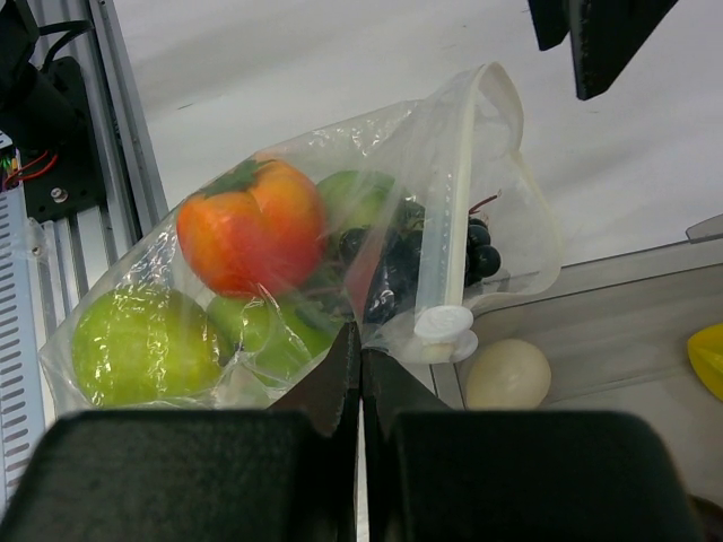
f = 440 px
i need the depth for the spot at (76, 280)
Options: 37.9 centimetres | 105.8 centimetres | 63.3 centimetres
37.9 centimetres
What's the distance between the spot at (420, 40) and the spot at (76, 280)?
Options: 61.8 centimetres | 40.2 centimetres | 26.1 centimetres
40.2 centimetres
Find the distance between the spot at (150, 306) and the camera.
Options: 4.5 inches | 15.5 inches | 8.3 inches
8.3 inches
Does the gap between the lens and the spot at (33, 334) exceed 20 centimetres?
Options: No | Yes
Yes
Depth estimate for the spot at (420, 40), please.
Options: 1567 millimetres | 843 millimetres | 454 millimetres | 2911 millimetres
454 millimetres
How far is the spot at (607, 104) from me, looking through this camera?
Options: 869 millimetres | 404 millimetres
404 millimetres
